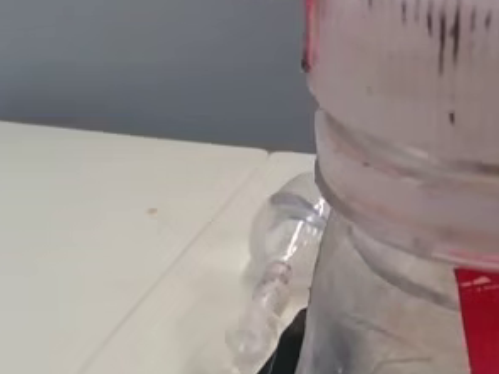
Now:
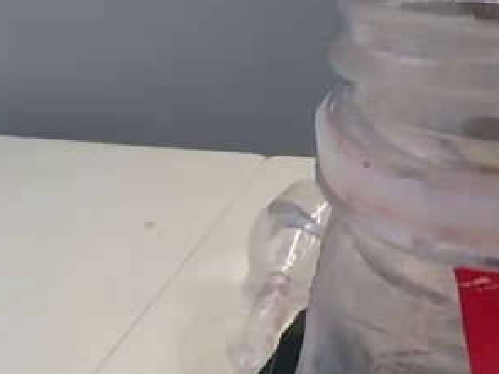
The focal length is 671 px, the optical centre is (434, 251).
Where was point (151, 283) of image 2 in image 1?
[151, 270]
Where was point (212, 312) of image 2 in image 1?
[212, 300]
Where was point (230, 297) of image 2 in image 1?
[230, 285]
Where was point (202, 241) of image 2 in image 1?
[202, 230]
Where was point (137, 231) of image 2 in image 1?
[138, 219]
